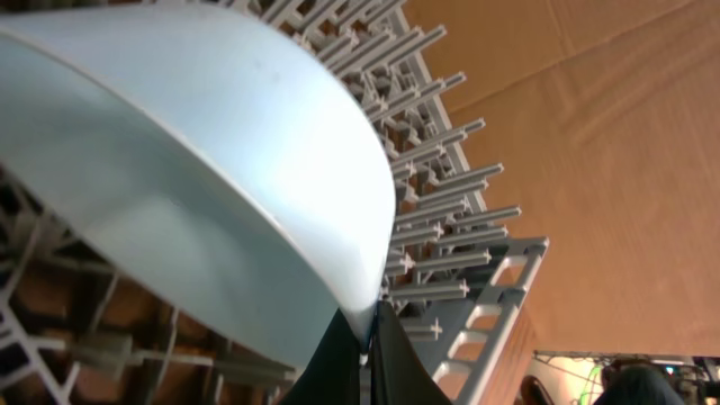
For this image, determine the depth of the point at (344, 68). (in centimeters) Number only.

35.6

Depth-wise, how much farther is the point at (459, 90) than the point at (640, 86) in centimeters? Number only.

11.1

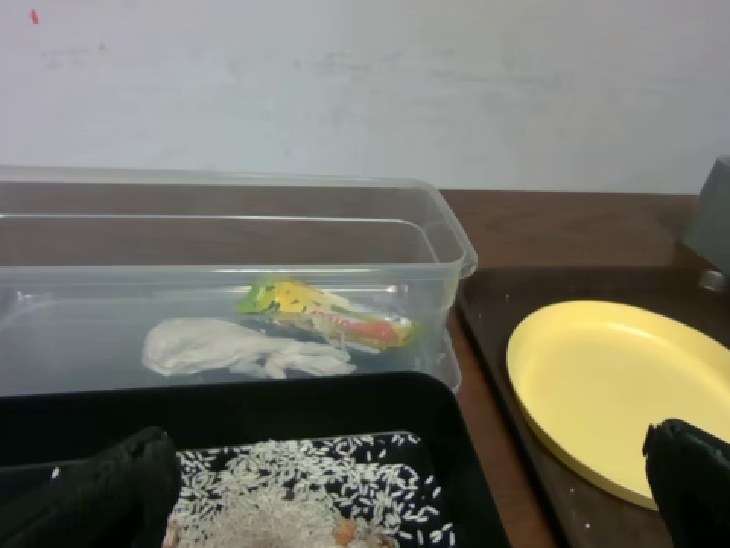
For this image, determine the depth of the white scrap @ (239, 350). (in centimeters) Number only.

31.1

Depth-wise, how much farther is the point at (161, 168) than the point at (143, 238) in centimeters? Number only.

19.9

